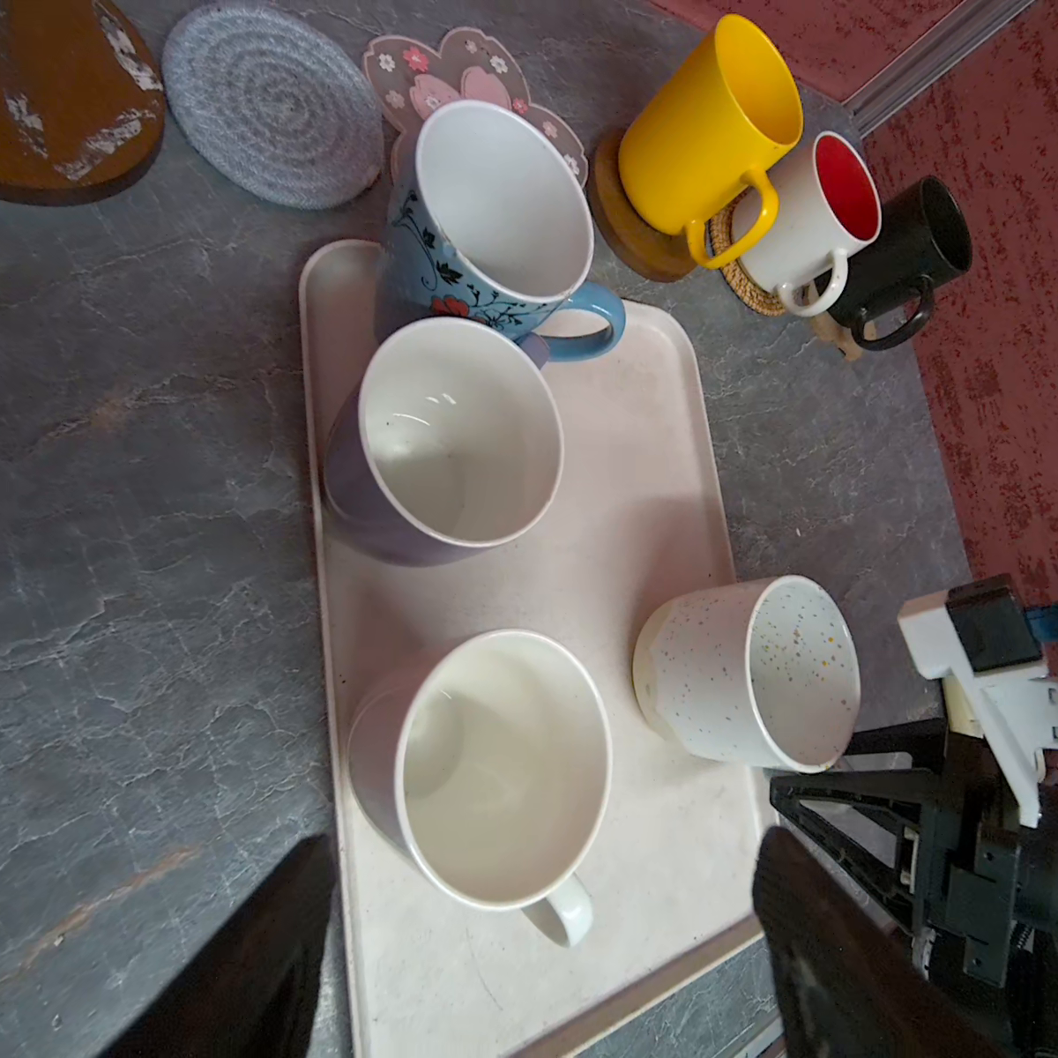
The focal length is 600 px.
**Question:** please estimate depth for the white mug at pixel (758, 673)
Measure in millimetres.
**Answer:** Maybe 354 millimetres.

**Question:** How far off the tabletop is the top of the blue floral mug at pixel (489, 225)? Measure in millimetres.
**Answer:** Its top is 108 millimetres up.

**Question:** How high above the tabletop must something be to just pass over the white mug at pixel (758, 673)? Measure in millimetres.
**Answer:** Its top is 89 millimetres up.

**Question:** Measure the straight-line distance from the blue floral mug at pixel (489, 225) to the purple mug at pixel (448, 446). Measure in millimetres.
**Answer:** I'd say 102 millimetres.

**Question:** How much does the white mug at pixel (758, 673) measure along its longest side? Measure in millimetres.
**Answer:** Approximately 121 millimetres.

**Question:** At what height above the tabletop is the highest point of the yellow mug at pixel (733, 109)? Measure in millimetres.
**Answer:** It reaches 111 millimetres.

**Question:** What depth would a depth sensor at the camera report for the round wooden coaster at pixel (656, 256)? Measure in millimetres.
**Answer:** Approximately 433 millimetres.

